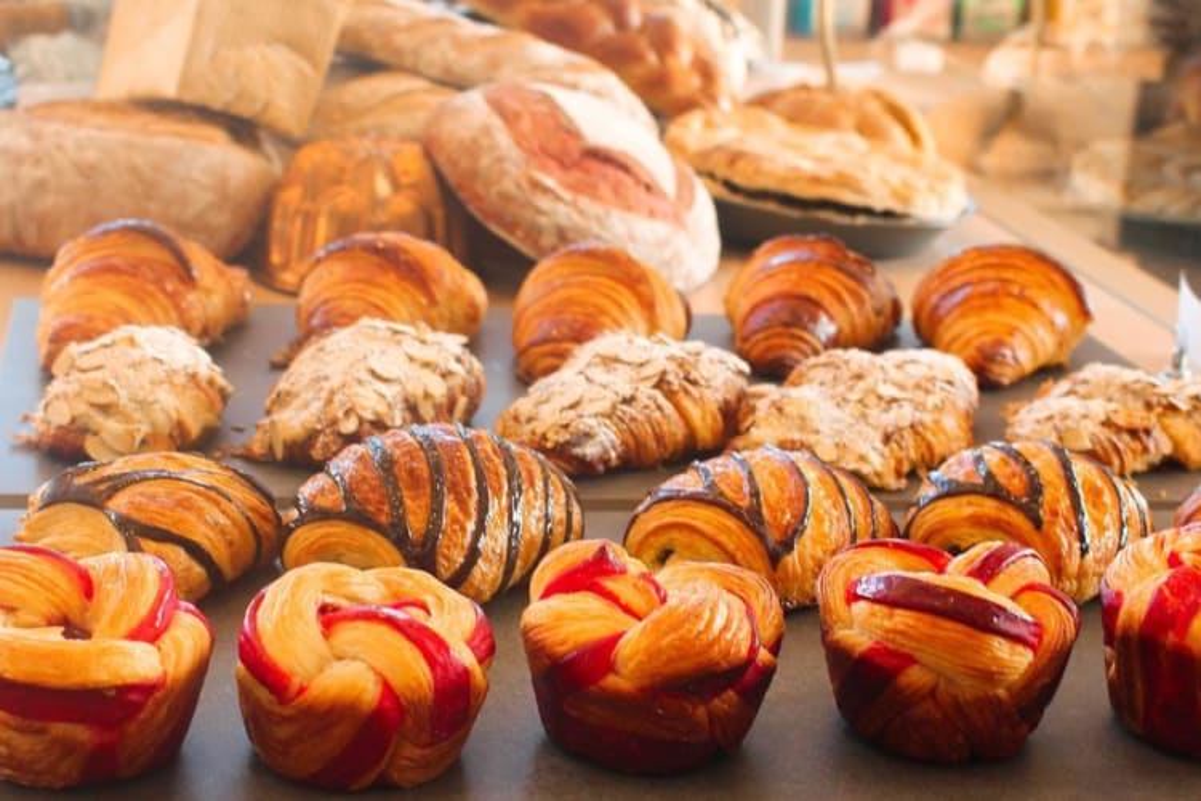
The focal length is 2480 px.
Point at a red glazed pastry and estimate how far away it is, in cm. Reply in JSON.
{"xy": [647, 656], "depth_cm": 86.3}
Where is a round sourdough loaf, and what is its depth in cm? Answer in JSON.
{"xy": [572, 177], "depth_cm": 156.9}
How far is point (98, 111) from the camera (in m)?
1.637
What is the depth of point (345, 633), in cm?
86.2
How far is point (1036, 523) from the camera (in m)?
1.016
